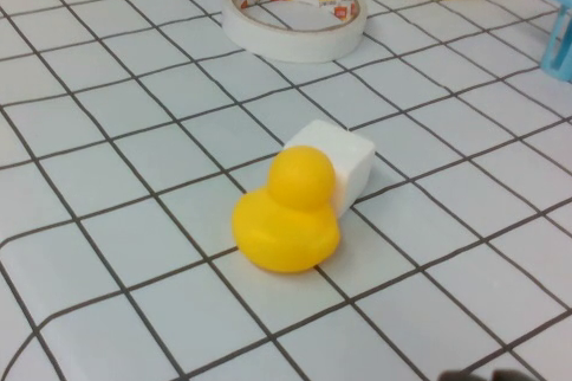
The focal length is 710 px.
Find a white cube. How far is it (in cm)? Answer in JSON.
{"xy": [337, 159], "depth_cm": 31.4}
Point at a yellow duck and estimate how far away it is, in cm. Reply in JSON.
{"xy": [290, 217], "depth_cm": 29.4}
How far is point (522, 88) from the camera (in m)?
0.42
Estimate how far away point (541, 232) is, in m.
0.33
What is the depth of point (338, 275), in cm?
30.1
